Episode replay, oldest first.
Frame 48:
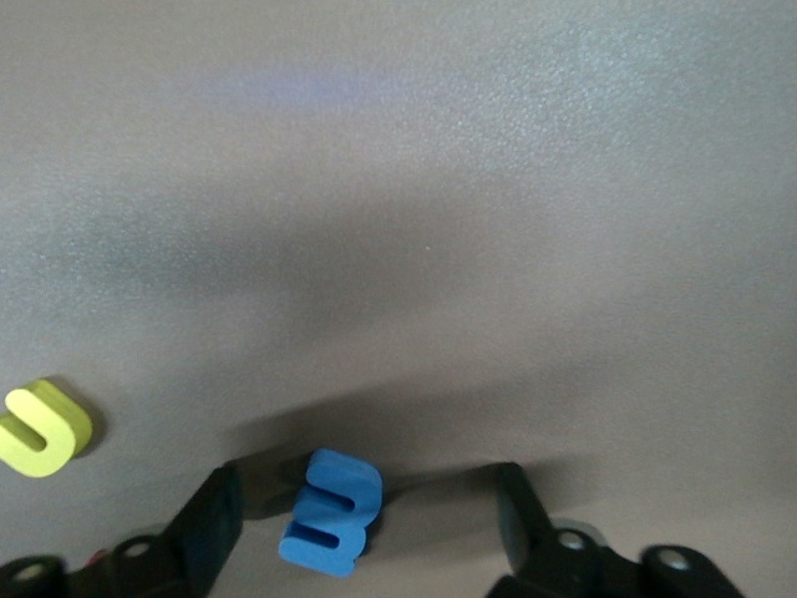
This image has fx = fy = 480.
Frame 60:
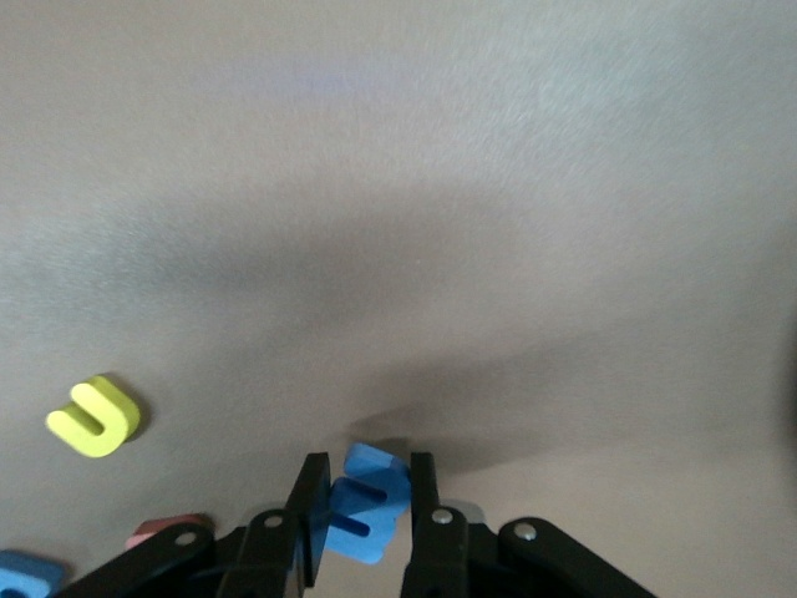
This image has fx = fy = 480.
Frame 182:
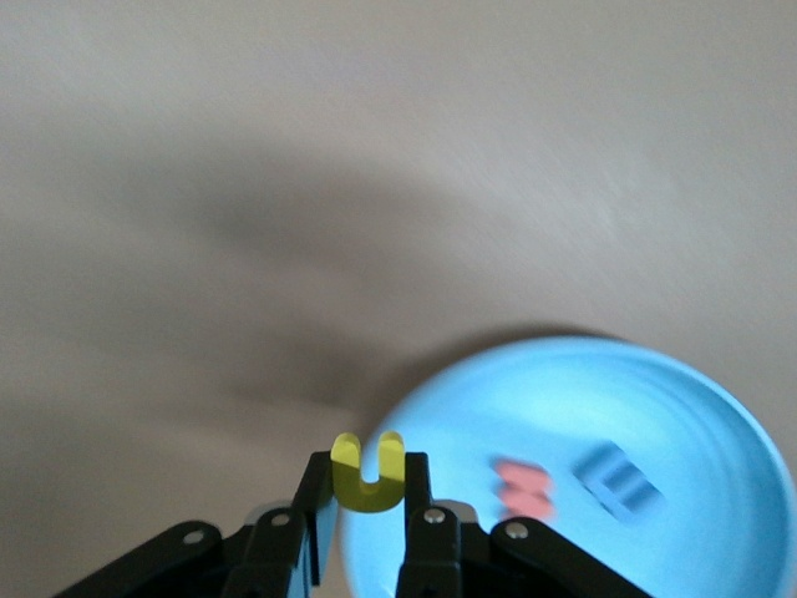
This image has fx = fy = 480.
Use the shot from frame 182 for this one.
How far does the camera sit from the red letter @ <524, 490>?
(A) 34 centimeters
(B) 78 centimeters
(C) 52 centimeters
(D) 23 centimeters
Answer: (D) 23 centimeters
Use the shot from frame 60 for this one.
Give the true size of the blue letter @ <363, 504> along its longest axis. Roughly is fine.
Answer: 4 centimeters.
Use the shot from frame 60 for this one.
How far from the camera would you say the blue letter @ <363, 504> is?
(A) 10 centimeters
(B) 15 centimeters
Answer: (B) 15 centimeters
